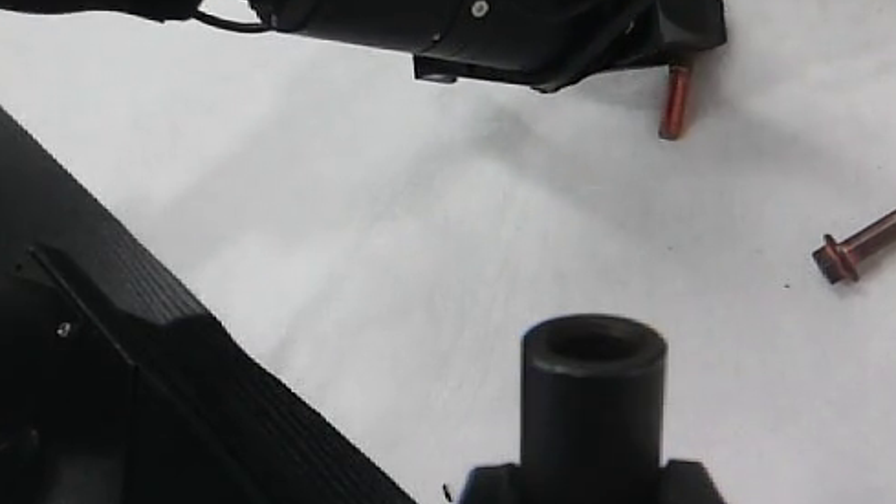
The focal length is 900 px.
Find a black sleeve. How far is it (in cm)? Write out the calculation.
Location: (592, 438)
Opposite edges: (519, 463), (660, 471)
Size in the image = sqrt((660 - 519)^2 + (471 - 463)^2) = 141 px
True size: about 1.7 cm
Depth = focal length * true size / size in the image = 900 * 1.7 / 141 = 10.9 cm
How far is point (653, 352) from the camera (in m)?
0.107
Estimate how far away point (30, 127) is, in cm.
59.5
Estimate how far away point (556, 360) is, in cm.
10.4
